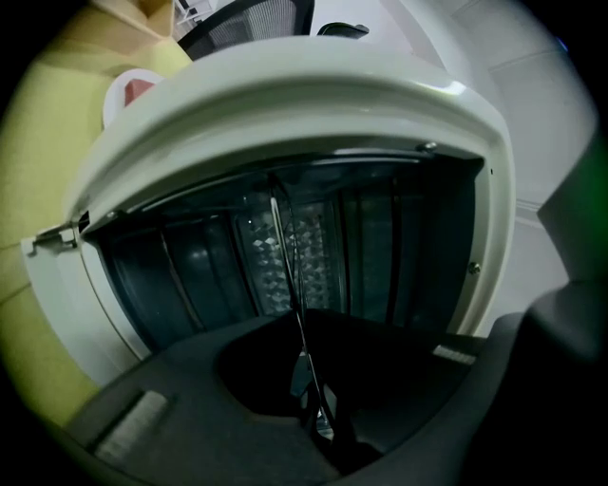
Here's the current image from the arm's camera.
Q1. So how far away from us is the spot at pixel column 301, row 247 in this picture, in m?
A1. That's 0.292 m.

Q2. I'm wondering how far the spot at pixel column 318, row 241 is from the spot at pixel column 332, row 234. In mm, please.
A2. Approximately 30 mm.

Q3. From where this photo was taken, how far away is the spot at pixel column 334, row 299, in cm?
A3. It's about 31.6 cm away.

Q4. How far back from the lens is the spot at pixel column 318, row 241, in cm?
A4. 29.0 cm, roughly.

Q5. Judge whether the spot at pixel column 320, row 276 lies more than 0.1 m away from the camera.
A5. Yep

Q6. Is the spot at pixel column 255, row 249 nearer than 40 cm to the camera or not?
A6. Yep

